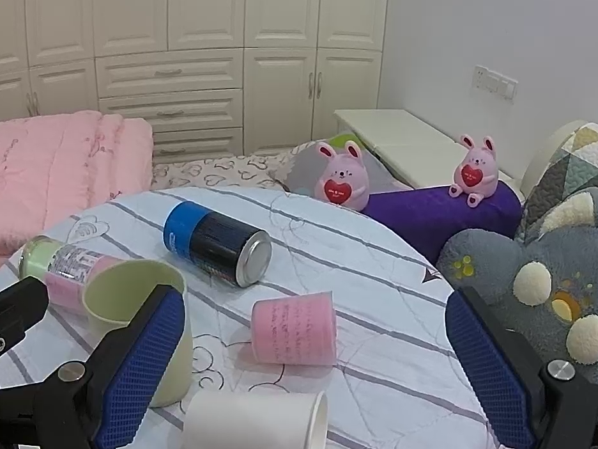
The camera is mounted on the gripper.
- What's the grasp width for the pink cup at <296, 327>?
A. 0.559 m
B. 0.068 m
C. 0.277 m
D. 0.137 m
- B
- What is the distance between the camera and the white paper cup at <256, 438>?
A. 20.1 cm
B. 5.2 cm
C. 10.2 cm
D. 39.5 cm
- A
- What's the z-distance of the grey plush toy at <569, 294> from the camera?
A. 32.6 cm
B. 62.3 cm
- B
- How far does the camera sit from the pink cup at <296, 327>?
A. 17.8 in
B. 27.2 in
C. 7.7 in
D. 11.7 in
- D
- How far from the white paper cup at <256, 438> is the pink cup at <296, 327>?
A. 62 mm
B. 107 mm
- B
